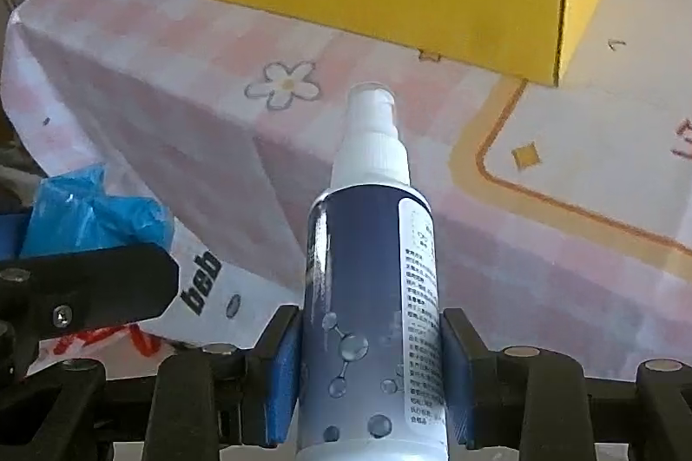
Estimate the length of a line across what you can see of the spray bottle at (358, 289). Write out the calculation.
Real size ≈ 2.8 cm
Opposite edges: (305, 289), (438, 289)
Apparent size = 438 − 305 = 133 px
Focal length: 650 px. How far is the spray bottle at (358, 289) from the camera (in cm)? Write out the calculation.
Depth = focal length × real size ÷ apparent size = 650 × 2.8 ÷ 133 = 13.7 cm
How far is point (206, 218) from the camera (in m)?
0.449
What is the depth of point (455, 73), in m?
0.316
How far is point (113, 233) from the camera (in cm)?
15.3
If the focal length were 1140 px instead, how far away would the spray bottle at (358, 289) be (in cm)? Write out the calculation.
Depth = focal length × real size ÷ apparent size = 1140 × 2.8 ÷ 133 = 24.0 cm
